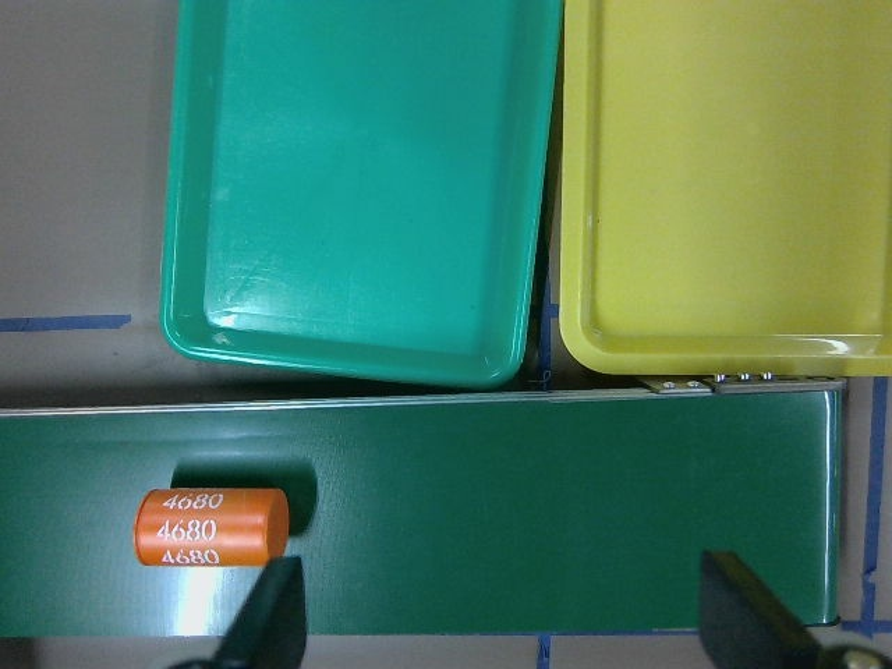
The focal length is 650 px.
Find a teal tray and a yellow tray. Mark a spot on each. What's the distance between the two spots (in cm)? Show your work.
Teal tray: at (357, 140), depth: about 45.3 cm
Yellow tray: at (726, 222), depth: about 44.8 cm
Difference across the image: about 26.3 cm
Depth difference = 45.3 - 44.8 = 0.5 cm
Total distance = sqrt(difference across the image^2 + depth difference^2) = sqrt(26.3^2 + 0.5^2) = 26.3 cm
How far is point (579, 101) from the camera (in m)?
0.42
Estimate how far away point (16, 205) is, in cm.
47.1
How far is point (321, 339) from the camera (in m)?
0.47
